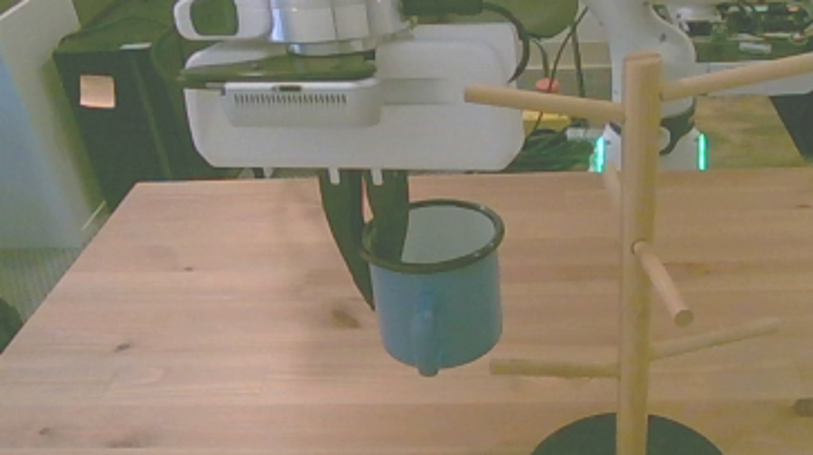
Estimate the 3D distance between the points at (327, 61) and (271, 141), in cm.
7.3
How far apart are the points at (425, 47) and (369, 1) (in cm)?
3.8
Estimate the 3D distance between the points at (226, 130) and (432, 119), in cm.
13.1
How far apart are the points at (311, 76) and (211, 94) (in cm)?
6.6
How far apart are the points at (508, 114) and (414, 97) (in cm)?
5.3
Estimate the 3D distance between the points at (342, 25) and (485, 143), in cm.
9.9
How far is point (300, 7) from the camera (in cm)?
44.7
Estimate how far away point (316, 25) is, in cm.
45.0
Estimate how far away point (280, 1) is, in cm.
44.9
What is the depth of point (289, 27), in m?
0.454
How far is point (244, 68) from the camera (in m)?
0.498
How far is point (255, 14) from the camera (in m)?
0.459
